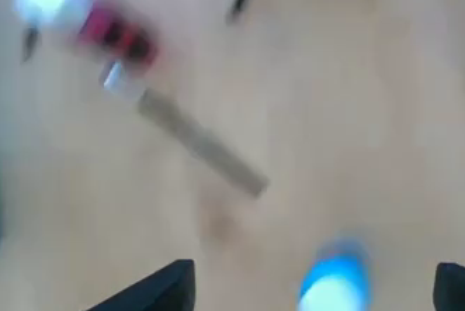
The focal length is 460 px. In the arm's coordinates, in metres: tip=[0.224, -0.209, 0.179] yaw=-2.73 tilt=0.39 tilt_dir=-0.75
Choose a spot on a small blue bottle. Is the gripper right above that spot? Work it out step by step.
Small blue bottle: pixel (330, 293)
Where the gripper would land: (334, 232)
Offset right in the image ~ 0.001 m
Offset up in the image ~ -0.021 m
Image right, in the arm's axes = (cos(yaw), sin(yaw)) = (cos(-2.73), sin(-2.73)) = (-0.916, -0.400)
Image up, in the arm's axes = (-sin(yaw), cos(yaw)) = (0.400, -0.916)
Move = offset right * image right + offset up * image up = 0.001 * (-0.916, -0.400) + (-0.021) * (0.400, -0.916) = (-0.009, 0.019) m
Target = tip + move = (0.224, -0.209) + (-0.009, 0.019) = (0.215, -0.190) m
Length of the move = sqrt((-0.009)**2 + 0.019**2) = 0.021 m
Lined up (within 0.02 m)? 0.021 >= 0.02, so no
